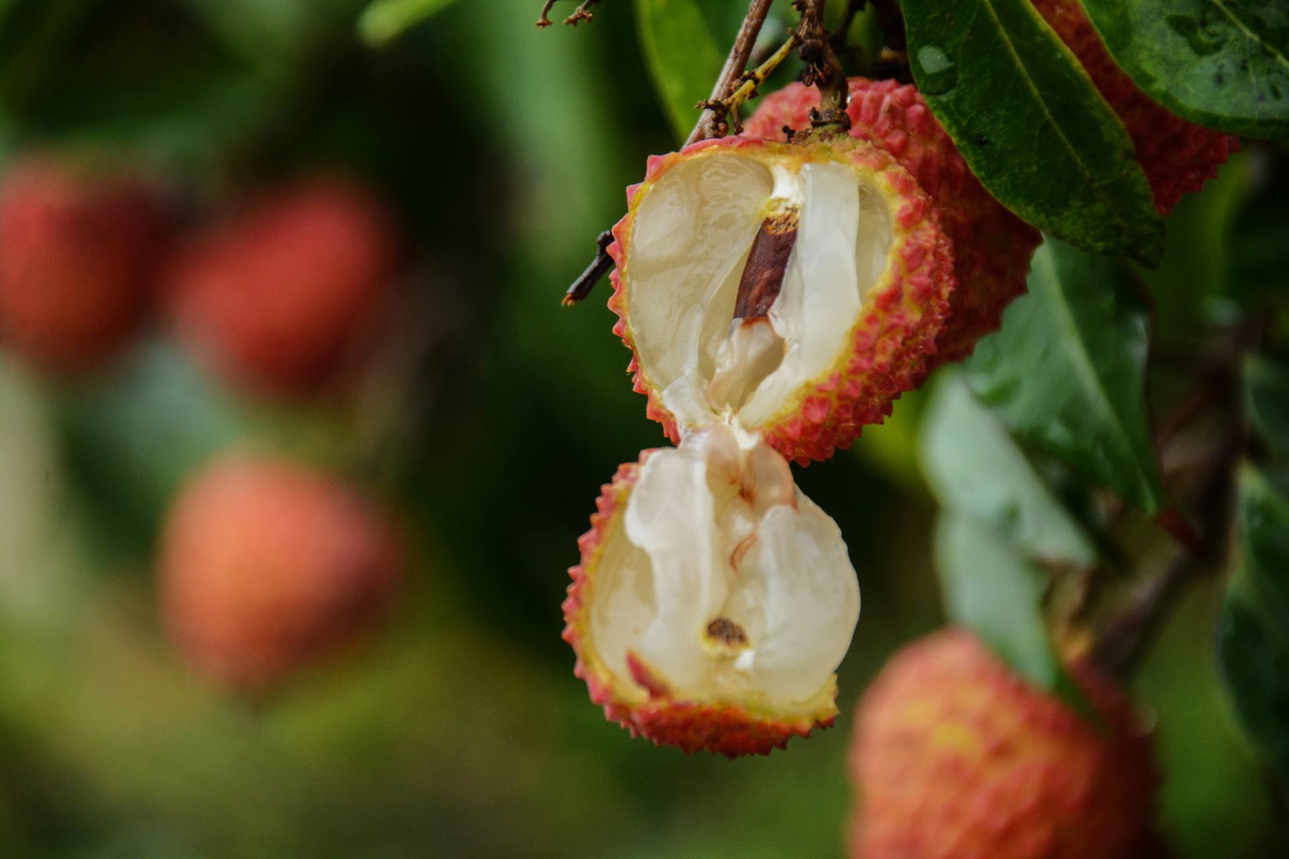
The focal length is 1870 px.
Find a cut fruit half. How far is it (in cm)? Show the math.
Pixel: (779, 287)
Opposite edges: (613, 287), (951, 287)
Apparent span = 951 − 613 = 338 px
Actual span ≈ 3.2 cm
Depth = focal length × actual span / apparent span = 1870 × 3.2 / 338 = 17.7 cm
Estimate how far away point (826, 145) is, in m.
0.177
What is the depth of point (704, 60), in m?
0.231
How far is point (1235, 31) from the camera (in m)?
0.182
